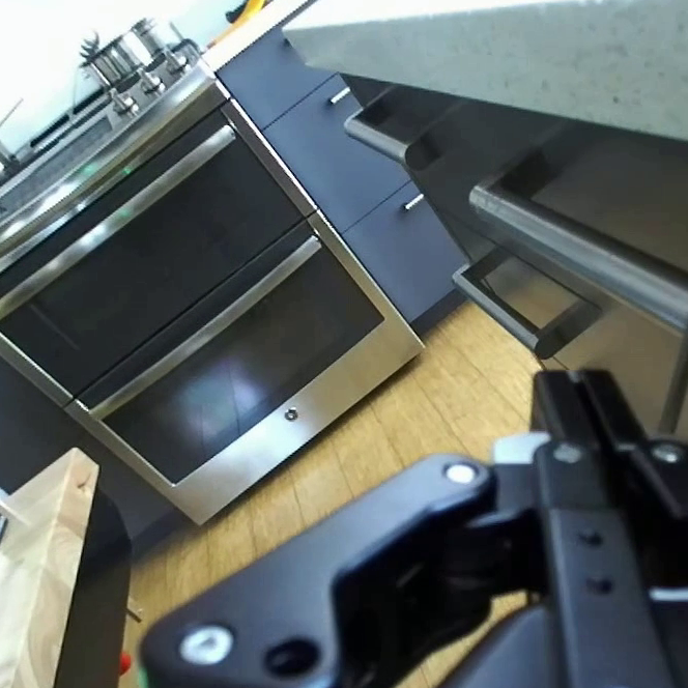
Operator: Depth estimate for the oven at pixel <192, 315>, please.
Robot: 170.6 centimeters.
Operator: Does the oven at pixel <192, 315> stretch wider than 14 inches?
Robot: yes
